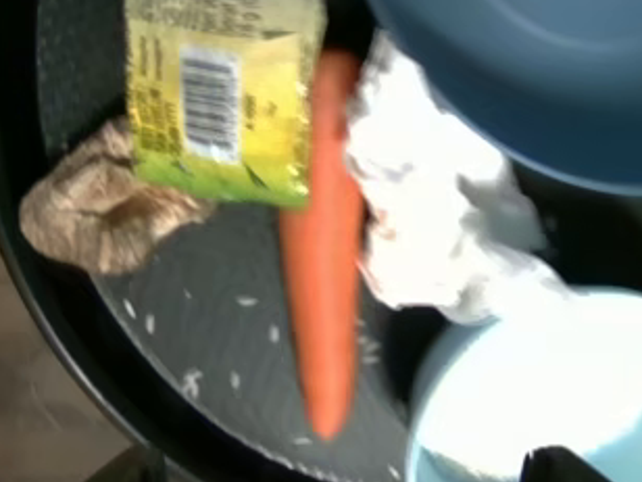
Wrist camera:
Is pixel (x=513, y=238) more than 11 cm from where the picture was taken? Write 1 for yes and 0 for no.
1

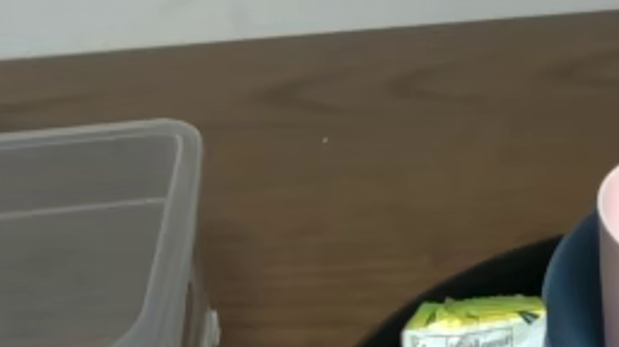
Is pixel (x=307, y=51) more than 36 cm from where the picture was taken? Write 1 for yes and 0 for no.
1

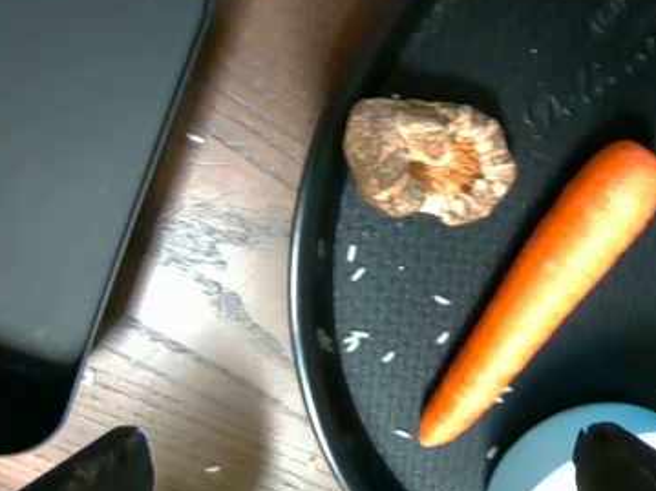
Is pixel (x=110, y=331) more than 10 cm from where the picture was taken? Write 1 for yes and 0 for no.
1

